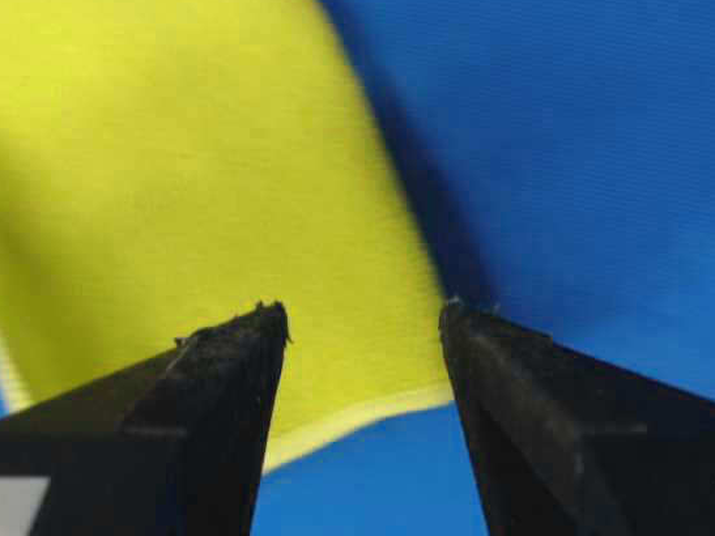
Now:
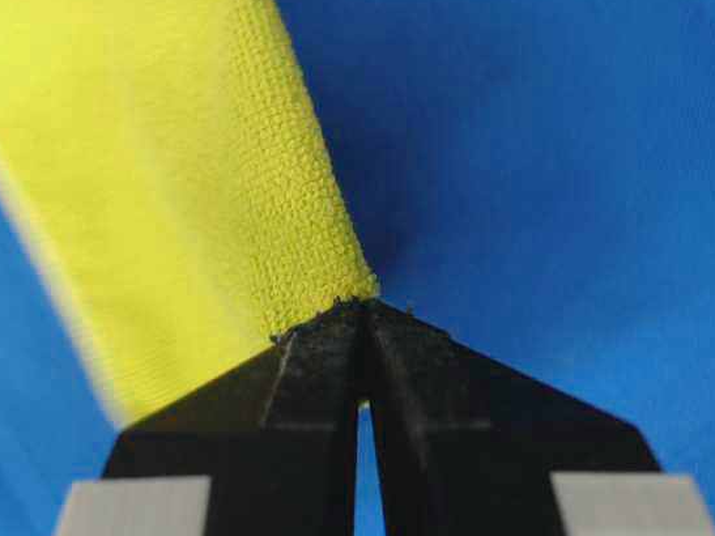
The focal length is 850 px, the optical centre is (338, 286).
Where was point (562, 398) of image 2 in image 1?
on the gripper
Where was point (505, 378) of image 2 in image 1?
on the gripper
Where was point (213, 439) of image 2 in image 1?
on the gripper
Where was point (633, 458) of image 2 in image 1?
on the gripper
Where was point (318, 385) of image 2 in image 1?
on the gripper
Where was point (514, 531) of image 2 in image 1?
on the gripper
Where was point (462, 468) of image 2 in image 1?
on the gripper
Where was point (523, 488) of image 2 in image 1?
on the gripper
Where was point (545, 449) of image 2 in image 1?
on the gripper
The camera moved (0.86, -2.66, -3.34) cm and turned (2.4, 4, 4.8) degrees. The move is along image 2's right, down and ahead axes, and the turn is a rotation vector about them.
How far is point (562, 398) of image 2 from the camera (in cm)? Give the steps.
In image 1: it moves with the camera, so can't triangulate
Estimated depth ≈ 9.8 cm
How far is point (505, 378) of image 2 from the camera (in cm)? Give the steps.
In image 1: it moves with the camera, so can't triangulate
Estimated depth ≈ 10.5 cm
